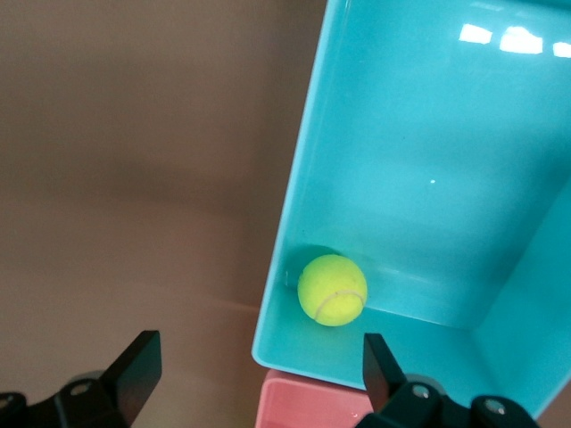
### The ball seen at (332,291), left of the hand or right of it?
right

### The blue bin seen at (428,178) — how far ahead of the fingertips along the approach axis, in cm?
around 15.0 centimeters

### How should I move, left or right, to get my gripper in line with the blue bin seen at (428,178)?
right

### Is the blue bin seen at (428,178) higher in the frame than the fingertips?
yes

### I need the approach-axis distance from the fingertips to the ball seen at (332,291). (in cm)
around 13.3 centimeters

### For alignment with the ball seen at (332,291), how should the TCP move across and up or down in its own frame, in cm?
5.1 centimeters right, 2.1 centimeters down

